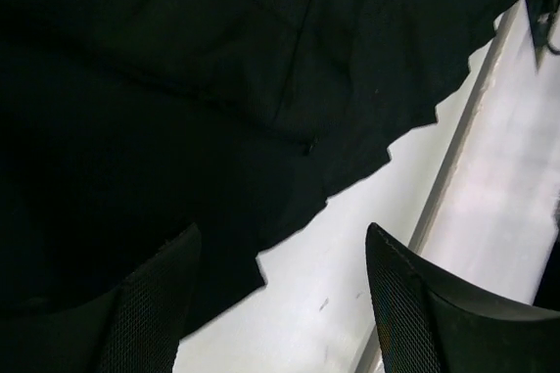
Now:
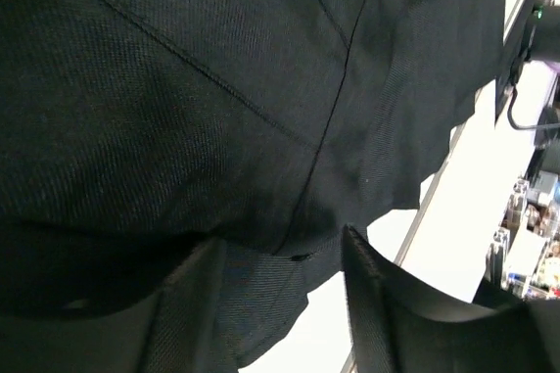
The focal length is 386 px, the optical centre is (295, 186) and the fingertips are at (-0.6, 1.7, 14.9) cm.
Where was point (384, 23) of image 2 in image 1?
out of view
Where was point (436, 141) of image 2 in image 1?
[450, 60]
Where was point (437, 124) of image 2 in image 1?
[448, 42]
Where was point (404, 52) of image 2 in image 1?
out of view
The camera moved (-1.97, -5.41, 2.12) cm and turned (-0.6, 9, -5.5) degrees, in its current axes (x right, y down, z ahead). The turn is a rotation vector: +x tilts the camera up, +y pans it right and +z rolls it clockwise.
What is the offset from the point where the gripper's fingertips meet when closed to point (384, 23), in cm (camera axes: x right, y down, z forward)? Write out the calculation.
Match in image 1: out of view, so can't triangulate
Estimated depth ≈ 18.6 cm
Right of the camera = (x − centre x) × depth ÷ focal length = (384 − 295) × 18.6 ÷ 386 = 4.3 cm
Down from the camera = (y − centre y) × depth ÷ focal length = (23 − 186) × 18.6 ÷ 386 = -7.9 cm
Offset = (right, down, depth) − fingertips = (4.3, -7.9, 18.6) − (-0.6, 1.7, 14.9) = (4.9, -9.6, 3.7) cm
Between the fingers? no
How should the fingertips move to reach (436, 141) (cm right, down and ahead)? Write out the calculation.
Match in image 1: (450, 60)
Lens distortion: small
With the camera's turn undone = (450, 60) rotated by (0.6, -9, 5.5) degrees = (394, 74)
Disparity in y = 74 − 141 = -67 px
Pixels from centre = 74 − 186 = -112 px
Depth = (focal length × move down − pixels from centre × move ahead) ÷ disparity = (386 × (-5.41) − (-112) × 2.12) ÷ (-67) = (-2088.26 − (-237.44)) ÷ (-67) = -1850.82 ÷ (-67) = 27.6 cm
Right of the camera = (x − centre x) × depth ÷ focal length = (436 − 295) × 27.6 ÷ 386 = 10.1 cm
Down from the camera = (y − centre y) × depth ÷ focal length = (141 − 186) × 27.6 ÷ 386 = -3.2 cm
Offset = (right, down, depth) − fingertips = (10.1, -3.2, 27.6) − (-0.6, 1.7, 14.9) = (10.7, -4.9, 12.7) cm
Between the fingers? no
